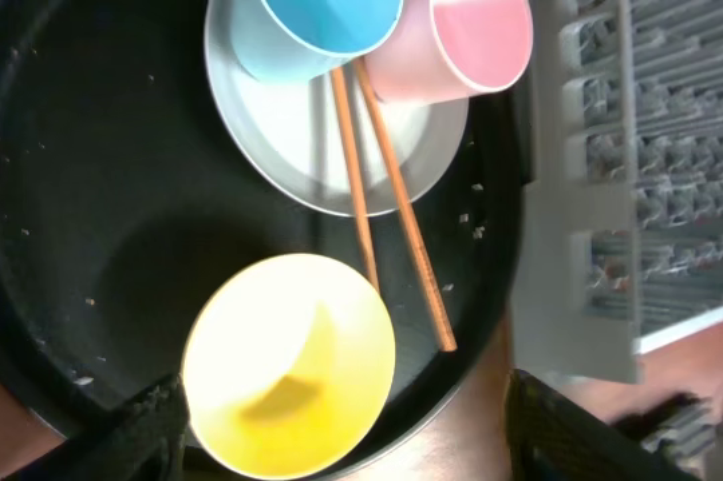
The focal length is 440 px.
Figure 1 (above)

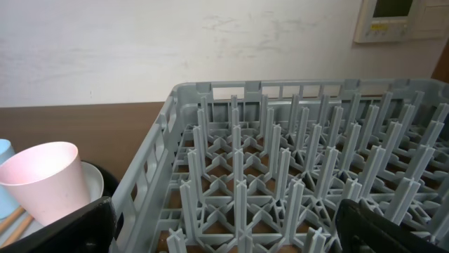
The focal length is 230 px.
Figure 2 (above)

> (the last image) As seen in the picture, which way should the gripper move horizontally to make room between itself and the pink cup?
Right
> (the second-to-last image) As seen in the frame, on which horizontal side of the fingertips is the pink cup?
Right
